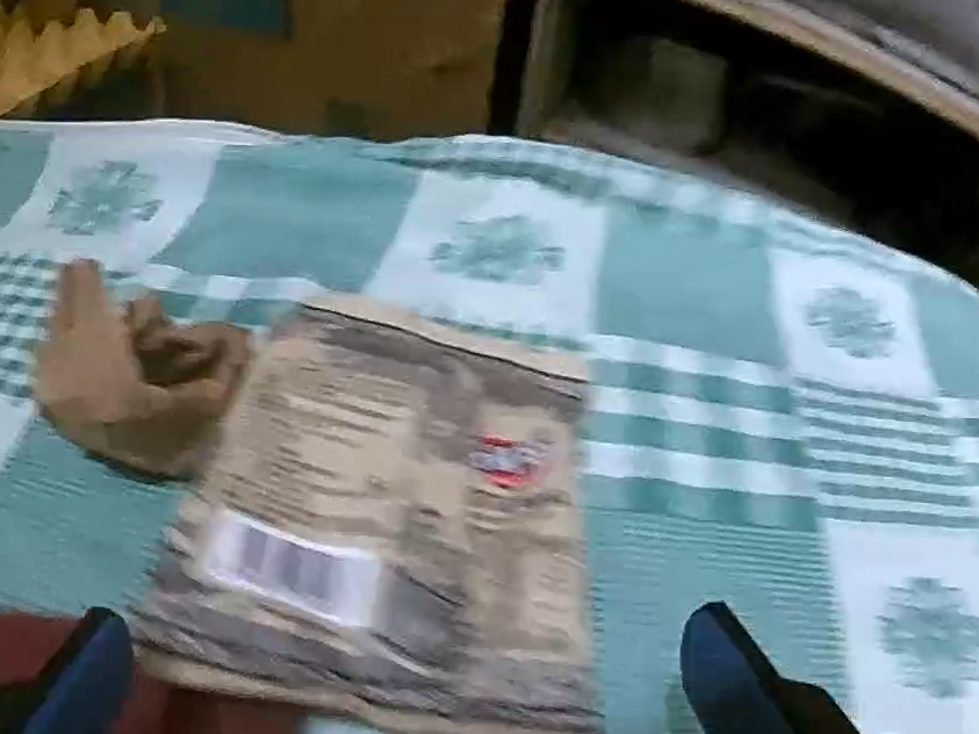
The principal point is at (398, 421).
Question: Report x, y, z in cm for the wrapper, relative to the camera, with axes x right, y down, z forward.
Answer: 0.0, 2.2, 15.6

